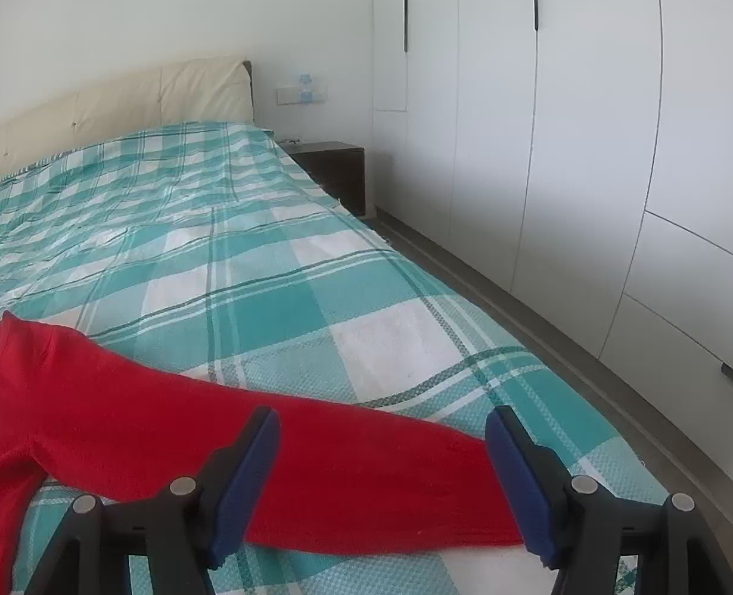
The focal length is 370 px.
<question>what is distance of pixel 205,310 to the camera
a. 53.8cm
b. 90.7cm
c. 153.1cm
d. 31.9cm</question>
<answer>d</answer>
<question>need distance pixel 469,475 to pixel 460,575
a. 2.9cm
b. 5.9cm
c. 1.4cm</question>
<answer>b</answer>
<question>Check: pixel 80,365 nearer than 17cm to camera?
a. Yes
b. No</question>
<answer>b</answer>
